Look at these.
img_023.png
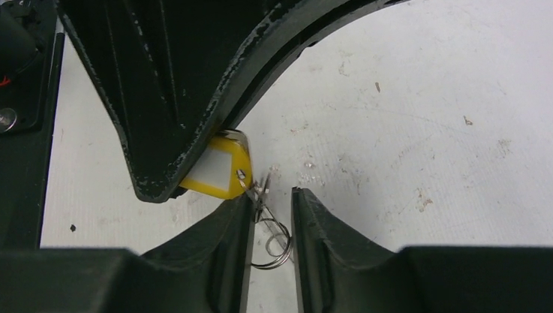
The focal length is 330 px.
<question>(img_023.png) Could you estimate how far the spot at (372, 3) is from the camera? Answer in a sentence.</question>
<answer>From the lens, the spot at (372, 3) is about 9.6 centimetres away.</answer>
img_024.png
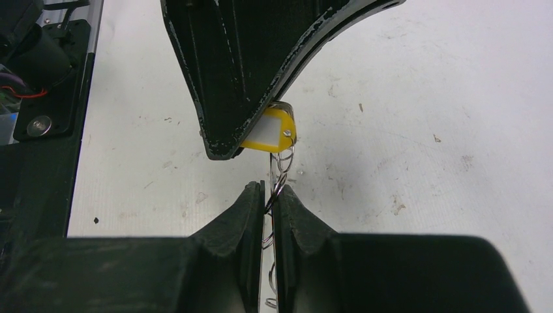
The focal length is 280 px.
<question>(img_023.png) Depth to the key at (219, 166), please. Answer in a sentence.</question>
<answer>The estimated depth of the key at (219, 166) from the camera is 11.5 centimetres.</answer>
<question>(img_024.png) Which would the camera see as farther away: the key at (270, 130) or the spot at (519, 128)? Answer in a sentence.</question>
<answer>Of the key at (270, 130) and the spot at (519, 128), the one farther from the camera is the spot at (519, 128).</answer>
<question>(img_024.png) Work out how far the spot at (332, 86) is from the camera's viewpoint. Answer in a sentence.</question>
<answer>From where the picture was taken, the spot at (332, 86) is about 35.8 centimetres away.</answer>
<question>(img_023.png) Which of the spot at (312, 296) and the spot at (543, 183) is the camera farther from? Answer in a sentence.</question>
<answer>Looking at the spot at (312, 296) and the spot at (543, 183), the one further back is the spot at (543, 183).</answer>
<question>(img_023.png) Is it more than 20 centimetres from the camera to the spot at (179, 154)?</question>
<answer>nope</answer>
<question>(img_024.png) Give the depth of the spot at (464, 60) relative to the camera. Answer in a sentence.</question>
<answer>Relative to the camera, the spot at (464, 60) sits at a depth of 36.4 centimetres.</answer>
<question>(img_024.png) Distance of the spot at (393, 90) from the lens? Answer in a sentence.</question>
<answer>The spot at (393, 90) is at a depth of 35.0 centimetres.</answer>
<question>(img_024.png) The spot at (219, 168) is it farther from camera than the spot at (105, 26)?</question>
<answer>nope</answer>
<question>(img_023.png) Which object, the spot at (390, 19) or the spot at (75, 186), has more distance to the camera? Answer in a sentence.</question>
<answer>When the spot at (390, 19) and the spot at (75, 186) are compared by camera distance, the farther is the spot at (390, 19).</answer>
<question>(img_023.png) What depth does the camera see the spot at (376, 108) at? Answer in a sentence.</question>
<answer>The range from the camera to the spot at (376, 108) is 32.5 centimetres.</answer>
